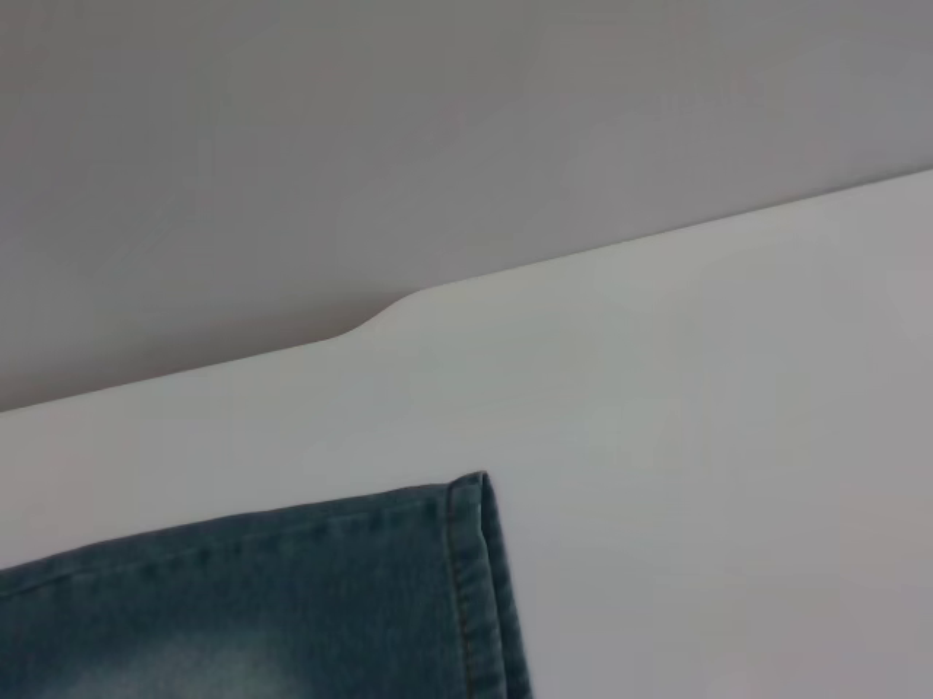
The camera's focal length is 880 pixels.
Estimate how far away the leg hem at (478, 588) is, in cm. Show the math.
True span ≈ 2.5 cm
Edge pixels: (455, 592), (511, 584)
Apparent span = sqrt((511 - 455)^2 + (592 - 584)^2) = 57 px
Depth = focal length * true span / apparent span = 880 * 2.5 / 57 = 38.6 cm
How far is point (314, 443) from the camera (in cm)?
47.0
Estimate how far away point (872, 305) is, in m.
0.41
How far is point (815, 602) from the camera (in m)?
0.33
